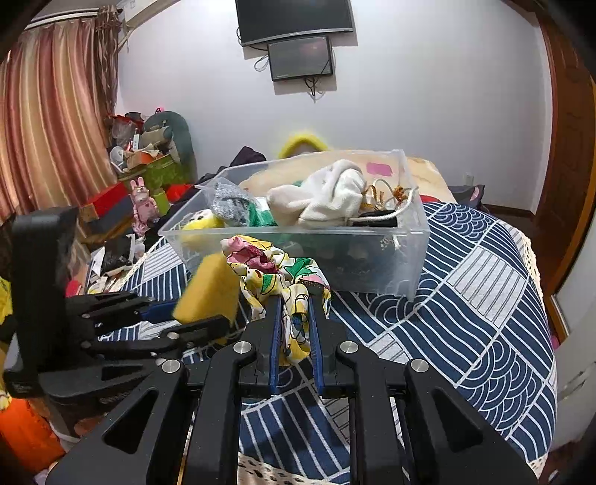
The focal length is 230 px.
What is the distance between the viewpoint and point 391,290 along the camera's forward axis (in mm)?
177

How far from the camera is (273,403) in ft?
0.440

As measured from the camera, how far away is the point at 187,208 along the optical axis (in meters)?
0.259

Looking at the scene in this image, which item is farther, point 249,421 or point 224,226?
point 224,226

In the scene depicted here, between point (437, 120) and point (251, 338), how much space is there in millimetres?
1696

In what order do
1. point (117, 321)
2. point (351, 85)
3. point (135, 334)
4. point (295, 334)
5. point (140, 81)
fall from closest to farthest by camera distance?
point (295, 334) → point (117, 321) → point (135, 334) → point (351, 85) → point (140, 81)

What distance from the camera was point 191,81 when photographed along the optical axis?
1.276 m

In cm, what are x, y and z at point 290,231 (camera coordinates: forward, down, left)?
(16.4, -1.2, 0.0)

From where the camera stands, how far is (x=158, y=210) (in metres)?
0.998

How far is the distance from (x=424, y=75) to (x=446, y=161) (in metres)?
0.633

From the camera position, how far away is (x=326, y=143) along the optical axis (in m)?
1.443

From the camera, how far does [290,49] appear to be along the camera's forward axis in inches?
40.23

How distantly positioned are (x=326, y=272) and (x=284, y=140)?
151.3 centimetres

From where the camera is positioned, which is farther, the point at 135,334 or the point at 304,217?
the point at 135,334

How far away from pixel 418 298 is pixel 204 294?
17.2 centimetres

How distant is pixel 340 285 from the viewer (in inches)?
7.54

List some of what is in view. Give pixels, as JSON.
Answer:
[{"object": "clear bin", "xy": [406, 254]}]

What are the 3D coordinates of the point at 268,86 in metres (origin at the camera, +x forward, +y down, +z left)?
(1.260, -1.074, 0.154)
